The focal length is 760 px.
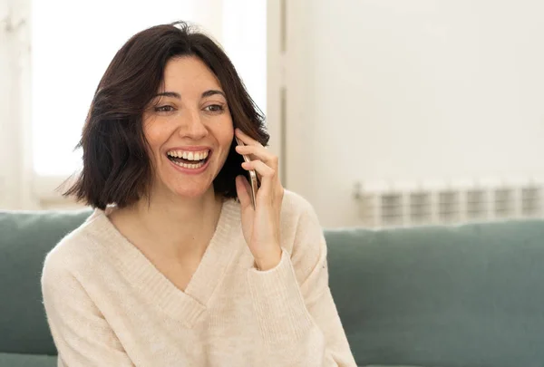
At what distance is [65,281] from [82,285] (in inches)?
1.4

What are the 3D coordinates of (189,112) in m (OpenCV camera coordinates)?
(-0.16, -0.14, 1.49)

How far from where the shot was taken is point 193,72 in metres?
1.51

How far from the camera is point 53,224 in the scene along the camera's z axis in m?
1.91

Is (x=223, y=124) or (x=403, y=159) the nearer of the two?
(x=223, y=124)

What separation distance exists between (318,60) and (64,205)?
3.70 feet

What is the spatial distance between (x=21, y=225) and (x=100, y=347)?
1.87 feet

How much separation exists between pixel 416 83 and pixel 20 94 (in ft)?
4.99

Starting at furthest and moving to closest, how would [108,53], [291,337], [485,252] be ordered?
[108,53] > [485,252] > [291,337]

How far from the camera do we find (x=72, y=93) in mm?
2873

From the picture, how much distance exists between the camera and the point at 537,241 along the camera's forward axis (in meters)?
1.89

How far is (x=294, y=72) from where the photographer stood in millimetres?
2875

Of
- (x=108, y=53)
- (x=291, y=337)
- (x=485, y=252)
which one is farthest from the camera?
(x=108, y=53)

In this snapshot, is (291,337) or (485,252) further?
(485,252)

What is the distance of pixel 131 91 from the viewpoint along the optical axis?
146 centimetres

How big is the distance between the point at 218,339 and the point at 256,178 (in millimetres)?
353

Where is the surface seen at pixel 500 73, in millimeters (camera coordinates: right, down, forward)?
(931, -446, 3080)

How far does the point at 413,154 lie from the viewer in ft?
10.0

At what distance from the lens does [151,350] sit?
1.54 m

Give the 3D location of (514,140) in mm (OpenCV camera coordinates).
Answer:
(999, -176, 3121)

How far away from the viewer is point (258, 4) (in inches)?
112

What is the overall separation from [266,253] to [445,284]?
0.60 metres
